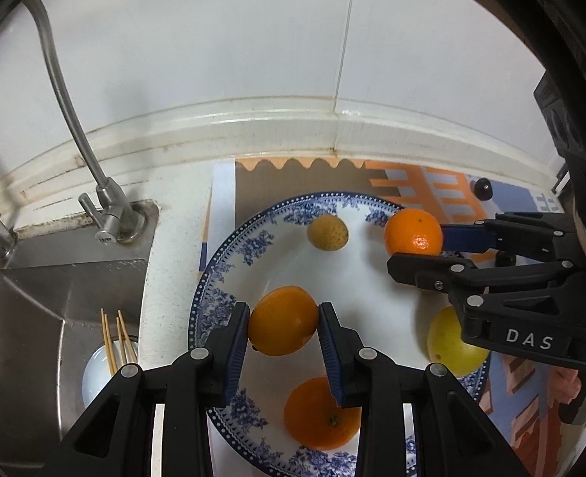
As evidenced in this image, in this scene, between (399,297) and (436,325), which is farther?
(399,297)

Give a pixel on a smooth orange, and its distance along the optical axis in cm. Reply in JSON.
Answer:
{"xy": [282, 320], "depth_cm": 10.3}

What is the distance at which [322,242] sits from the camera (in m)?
0.164

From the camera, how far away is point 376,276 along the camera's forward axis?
0.166 meters

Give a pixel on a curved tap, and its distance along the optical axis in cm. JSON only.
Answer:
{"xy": [106, 213], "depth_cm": 15.5}

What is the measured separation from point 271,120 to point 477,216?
0.843 feet

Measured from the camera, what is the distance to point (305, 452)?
8.9cm

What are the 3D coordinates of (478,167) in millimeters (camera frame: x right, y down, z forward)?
(303, -118, 291)

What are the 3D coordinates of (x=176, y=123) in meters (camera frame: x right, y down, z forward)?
(-0.117, -0.119, 0.204)

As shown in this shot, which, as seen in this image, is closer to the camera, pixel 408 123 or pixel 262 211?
pixel 262 211

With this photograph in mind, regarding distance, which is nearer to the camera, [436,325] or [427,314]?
[436,325]

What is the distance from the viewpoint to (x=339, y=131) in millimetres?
238

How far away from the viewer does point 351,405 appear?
2.46 inches

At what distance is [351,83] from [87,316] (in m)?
0.494

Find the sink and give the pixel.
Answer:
(32, 294)

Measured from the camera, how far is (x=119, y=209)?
16.6 cm

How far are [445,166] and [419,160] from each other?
4.8 cm

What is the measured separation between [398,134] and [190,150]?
0.236 meters

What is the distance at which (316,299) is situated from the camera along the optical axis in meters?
0.152

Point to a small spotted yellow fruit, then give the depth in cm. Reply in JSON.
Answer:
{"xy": [327, 233], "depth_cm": 16.2}

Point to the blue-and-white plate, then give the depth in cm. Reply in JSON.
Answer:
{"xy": [231, 263], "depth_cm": 15.4}

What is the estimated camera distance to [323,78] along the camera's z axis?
7.81 inches
